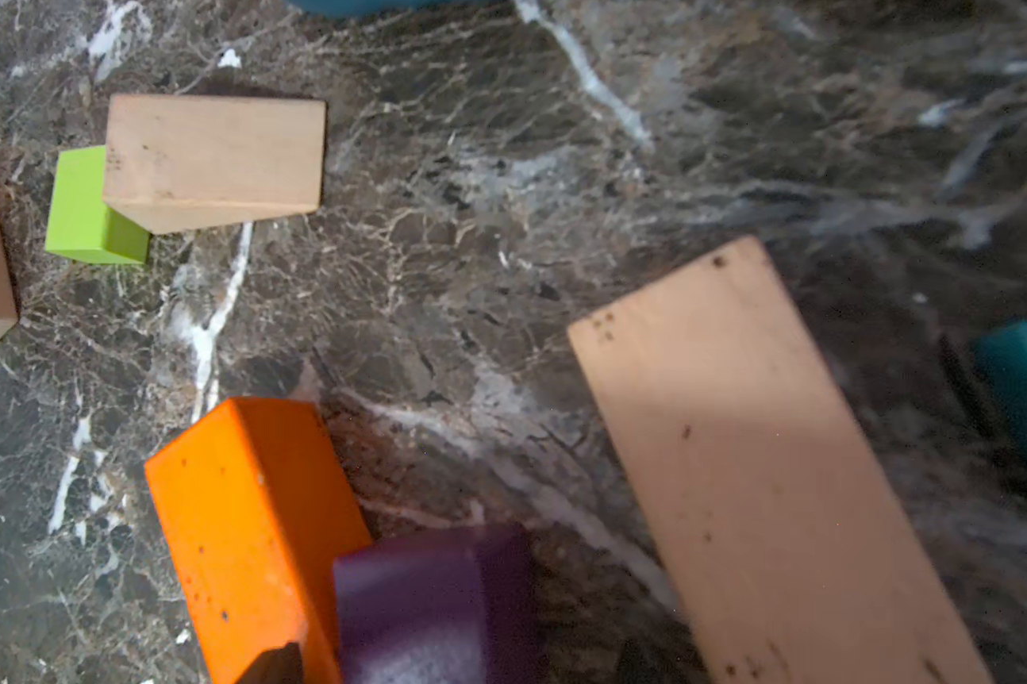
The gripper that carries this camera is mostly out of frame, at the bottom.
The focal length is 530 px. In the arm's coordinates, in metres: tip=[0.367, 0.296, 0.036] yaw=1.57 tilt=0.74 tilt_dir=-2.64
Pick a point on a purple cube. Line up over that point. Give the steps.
Purple cube: pixel (441, 655)
Where the gripper would land: (456, 679)
Offset right in the image ~ 0.002 m
Offset up in the image ~ 0.007 m
Image right, in the arm's axes = (cos(yaw), sin(yaw)) = (cos(1.57), sin(1.57)) = (0.001, 1.000)
Image up, in the arm's axes = (-sin(yaw), cos(yaw)) = (-1.000, 0.001)
Move = offset right * image right + offset up * image up = 0.002 * (0.001, 1.000) + 0.007 * (-1.000, 0.001) = (-0.007, 0.002) m
Goal = tip + move = (0.367, 0.296) + (-0.007, 0.002) = (0.360, 0.298) m
Distance to move = sqrt((-0.007)**2 + 0.002**2) = 0.007 m
Lined up before moving (within 0.02 m)? 0.007 < 0.02, so yes
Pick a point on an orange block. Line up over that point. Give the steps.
Orange block: pixel (256, 507)
Where the gripper would land: (456, 679)
Offset right in the image ~ -0.040 m
Offset up in the image ~ 0.027 m
Image right, in the arm's axes = (cos(yaw), sin(yaw)) = (cos(1.57), sin(1.57)) = (0.001, 1.000)
Image up, in the arm's axes = (-sin(yaw), cos(yaw)) = (-1.000, 0.001)
Move = offset right * image right + offset up * image up = -0.040 * (0.001, 1.000) + 0.027 * (-1.000, 0.001) = (-0.027, -0.040) m
Goal = tip + move = (0.367, 0.296) + (-0.027, -0.040) = (0.340, 0.256) m
Distance to move = sqrt((-0.027)**2 + (-0.040)**2) = 0.048 m
Lined up before moving (within 0.02 m)? 0.048 >= 0.02, so no
